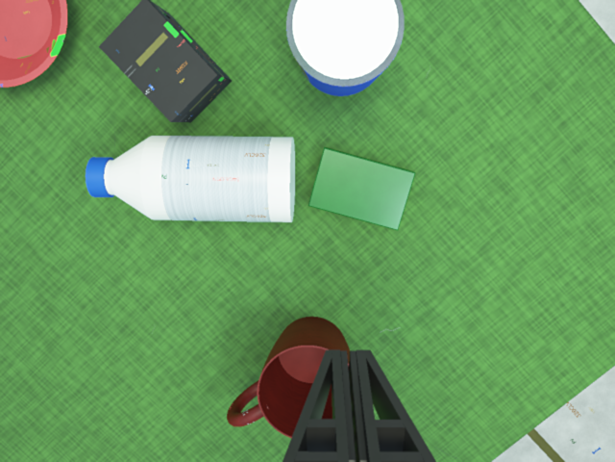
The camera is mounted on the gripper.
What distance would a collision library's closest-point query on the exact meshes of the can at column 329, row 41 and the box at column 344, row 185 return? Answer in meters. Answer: 0.040
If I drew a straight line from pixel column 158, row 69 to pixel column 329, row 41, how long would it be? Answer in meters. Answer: 0.133
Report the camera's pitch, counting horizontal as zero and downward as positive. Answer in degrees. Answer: 79
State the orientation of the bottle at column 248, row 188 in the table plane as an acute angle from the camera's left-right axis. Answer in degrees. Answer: 1
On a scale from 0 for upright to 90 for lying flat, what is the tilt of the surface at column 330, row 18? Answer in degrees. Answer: 90
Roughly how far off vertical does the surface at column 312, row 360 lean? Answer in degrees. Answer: 90
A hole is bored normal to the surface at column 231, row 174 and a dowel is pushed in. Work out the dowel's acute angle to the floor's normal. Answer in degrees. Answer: 11
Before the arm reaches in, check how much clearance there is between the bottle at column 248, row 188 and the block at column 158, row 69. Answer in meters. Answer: 0.010
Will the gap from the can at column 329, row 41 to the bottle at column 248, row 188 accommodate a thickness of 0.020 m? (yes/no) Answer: yes
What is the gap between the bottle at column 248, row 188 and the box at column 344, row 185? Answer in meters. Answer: 0.011
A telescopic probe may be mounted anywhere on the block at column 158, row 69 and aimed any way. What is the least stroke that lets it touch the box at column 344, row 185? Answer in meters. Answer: 0.088
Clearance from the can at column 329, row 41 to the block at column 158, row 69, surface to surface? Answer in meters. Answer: 0.054
